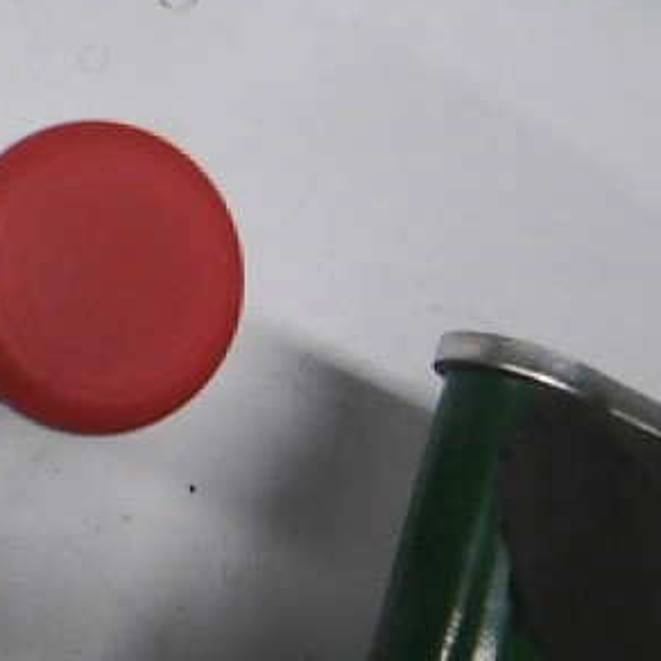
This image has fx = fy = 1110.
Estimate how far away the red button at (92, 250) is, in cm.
13.7
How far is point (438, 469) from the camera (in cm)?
17.0
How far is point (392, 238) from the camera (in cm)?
24.5
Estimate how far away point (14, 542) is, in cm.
20.1
